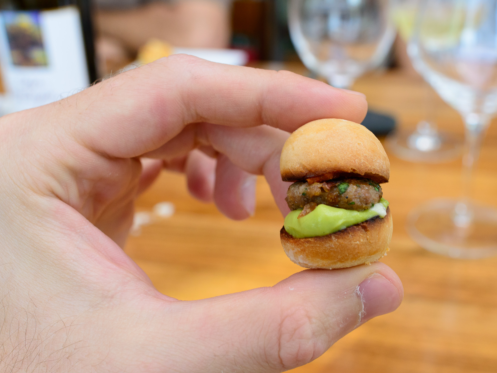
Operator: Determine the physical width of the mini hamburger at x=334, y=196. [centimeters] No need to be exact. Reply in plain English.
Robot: The real width of the mini hamburger at x=334, y=196 is roughly 3 cm.
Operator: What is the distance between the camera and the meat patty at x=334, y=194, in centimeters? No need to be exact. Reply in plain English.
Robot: The range from the camera to the meat patty at x=334, y=194 is 19 cm.
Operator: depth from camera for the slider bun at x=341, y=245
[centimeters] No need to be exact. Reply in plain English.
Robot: The estimated depth of the slider bun at x=341, y=245 from the camera is 18 cm.
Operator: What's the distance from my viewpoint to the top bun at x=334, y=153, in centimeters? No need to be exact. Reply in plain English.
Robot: From the viewpoint of this photo, the top bun at x=334, y=153 is 18 cm away.
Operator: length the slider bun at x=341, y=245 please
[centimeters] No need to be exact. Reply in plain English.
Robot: The span of the slider bun at x=341, y=245 along its longest direction is 3 cm.
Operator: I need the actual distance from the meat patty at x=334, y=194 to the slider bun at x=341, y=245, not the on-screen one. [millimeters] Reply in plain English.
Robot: The estimated distance from the slider bun at x=341, y=245 to the meat patty at x=334, y=194 is 16 mm.
